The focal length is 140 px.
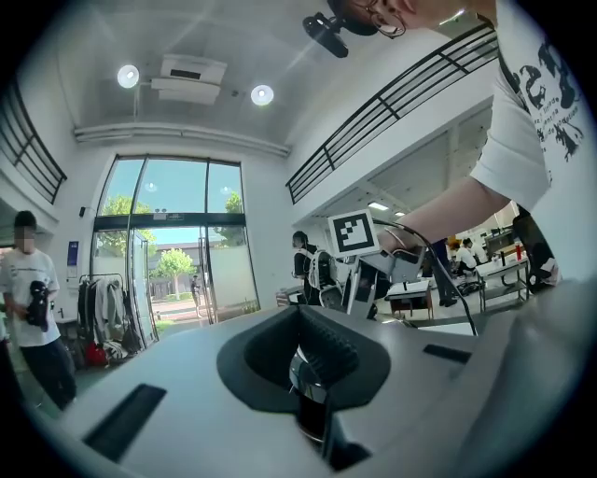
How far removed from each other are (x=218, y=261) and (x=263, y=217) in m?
1.707

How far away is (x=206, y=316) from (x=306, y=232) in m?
3.694

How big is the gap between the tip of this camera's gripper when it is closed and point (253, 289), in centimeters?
366.7

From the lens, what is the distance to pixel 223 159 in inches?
154.45

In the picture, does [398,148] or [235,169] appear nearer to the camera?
[398,148]

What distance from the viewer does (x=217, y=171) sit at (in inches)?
148.96

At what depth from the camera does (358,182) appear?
2.763 meters

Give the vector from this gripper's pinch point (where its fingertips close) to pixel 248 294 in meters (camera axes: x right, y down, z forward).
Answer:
(-1.254, 1.357, 3.148)

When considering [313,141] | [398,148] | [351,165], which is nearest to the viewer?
[398,148]

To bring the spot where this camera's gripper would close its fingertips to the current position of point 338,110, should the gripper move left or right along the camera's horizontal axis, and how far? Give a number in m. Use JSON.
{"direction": "right", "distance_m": 1.046}

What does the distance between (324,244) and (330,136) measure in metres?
3.391

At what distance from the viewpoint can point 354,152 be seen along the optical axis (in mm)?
2706

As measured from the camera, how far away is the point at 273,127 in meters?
4.004

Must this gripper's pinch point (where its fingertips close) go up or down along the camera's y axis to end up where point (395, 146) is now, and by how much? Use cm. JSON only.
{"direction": "up", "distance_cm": 170.1}

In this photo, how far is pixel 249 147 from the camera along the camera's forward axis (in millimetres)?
4027

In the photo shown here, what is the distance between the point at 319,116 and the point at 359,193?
2683 millimetres

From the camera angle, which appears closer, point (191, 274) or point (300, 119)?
point (191, 274)

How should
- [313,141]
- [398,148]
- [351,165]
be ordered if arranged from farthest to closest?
[313,141], [351,165], [398,148]

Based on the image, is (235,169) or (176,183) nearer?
(176,183)

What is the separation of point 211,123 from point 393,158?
493.2cm

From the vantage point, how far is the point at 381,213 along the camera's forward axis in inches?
237.59

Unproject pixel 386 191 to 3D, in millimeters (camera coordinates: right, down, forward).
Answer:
(2816, -1478, 3985)

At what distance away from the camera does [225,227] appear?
3.435 meters

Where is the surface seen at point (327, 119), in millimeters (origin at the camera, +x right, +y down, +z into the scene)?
(818, -3323, 3250)

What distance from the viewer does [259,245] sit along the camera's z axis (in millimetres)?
3696

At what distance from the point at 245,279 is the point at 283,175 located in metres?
3.726

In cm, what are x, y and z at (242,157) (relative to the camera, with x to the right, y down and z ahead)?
(-185.4, -268.2, 414.2)
